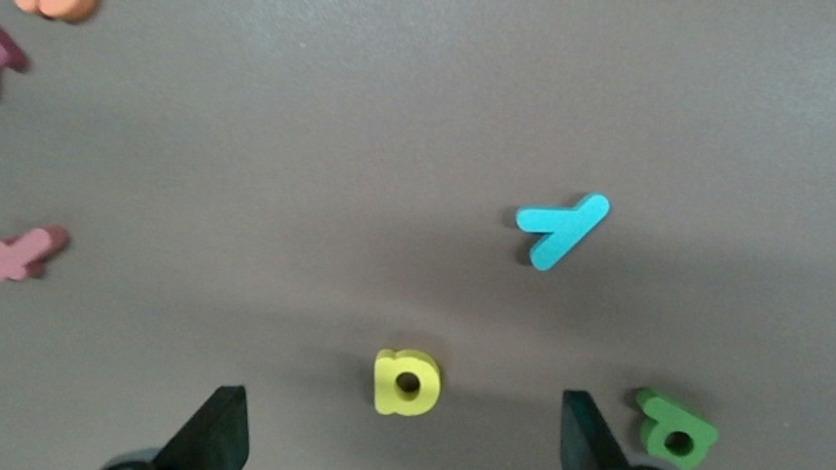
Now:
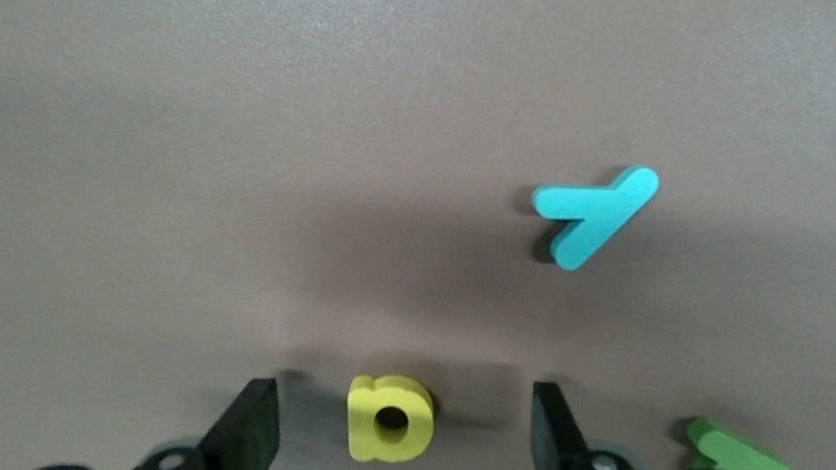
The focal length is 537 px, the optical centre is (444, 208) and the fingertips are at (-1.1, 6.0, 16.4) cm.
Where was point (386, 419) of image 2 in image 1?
[403, 382]
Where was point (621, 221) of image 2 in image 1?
[581, 235]
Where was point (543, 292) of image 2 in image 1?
[523, 287]
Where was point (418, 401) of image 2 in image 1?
[428, 369]
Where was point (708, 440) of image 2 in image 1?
[651, 404]
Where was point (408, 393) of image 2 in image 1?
[420, 362]
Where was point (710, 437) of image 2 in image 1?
[653, 402]
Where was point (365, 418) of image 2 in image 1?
[387, 380]
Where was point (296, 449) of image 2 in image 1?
[334, 404]
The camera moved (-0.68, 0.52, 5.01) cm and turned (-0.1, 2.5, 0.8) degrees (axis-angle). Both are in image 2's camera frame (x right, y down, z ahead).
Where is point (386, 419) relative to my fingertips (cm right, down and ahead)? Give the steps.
Match in image 1: (403, 382)
Lens distortion: small
With the camera's turn undone = (403, 382) rotated by (0.1, -2.5, -0.8) degrees = (382, 382)
Disparity in y = 382 - 419 = -37 px
Pixels from centre = 382 - 208 = 174 px
Depth = (focal length · move down - pixels from centre · move ahead) / disparity = (537 · 0.52 - 174 · 5.01) / (-37) = (279.24 - 871.74) / (-37) = -592.5 / (-37) = 16.0 cm
Right of the camera = (x - centre x) · depth / focal length = (386 - 444) · 16.0 / 537 = -1.7 cm
Down from the camera = (y - centre y) · depth / focal length = (419 - 208) · 16.0 / 537 = 6.3 cm
From the fingertips = (right, down, depth) - fingertips = (-1.7, 6.3, 16.0) - (-1.1, 6.0, 16.4) = (-0.6, 0.3, -0.4) cm
Would closing now pinch that exact spot? yes
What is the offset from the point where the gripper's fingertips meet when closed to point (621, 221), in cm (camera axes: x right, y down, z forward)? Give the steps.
Match in image 1: (581, 235)
Lens distortion: small
With the camera's turn undone = (581, 235) rotated by (0.1, -2.5, -0.8) degrees = (557, 232)
Disparity in x = 557 - 621 = -64 px
Pixels from centre = 557 - 444 = 113 px
Depth = (focal length · move right - pixels from centre · move ahead) / disparity = (537 · (-0.68) - 113 · 5.01) / (-64) = (-365.16 - 566.13) / (-64) = -931.29 / (-64) = 14.6 cm
Right of the camera = (x - centre x) · depth / focal length = (621 - 444) · 14.6 / 537 = 4.8 cm
Down from the camera = (y - centre y) · depth / focal length = (221 - 208) · 14.6 / 537 = 0.4 cm
From the fingertips = (right, down, depth) - fingertips = (4.8, 0.4, 14.6) - (-1.1, 6.0, 16.4) = (5.9, -5.6, -1.8) cm
Would closing now pinch that exact spot? no
